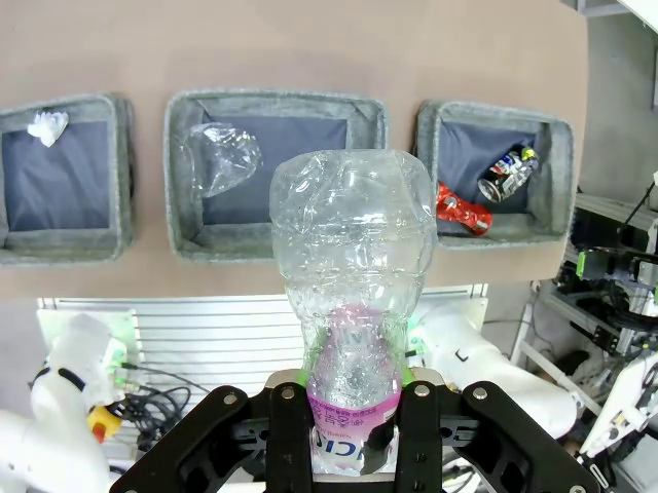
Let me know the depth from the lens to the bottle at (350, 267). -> 0.110m
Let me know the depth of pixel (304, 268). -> 0.113m
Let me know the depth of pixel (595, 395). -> 2.492m
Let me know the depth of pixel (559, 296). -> 1.696m
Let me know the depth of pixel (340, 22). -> 0.476m
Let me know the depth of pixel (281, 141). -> 0.513m
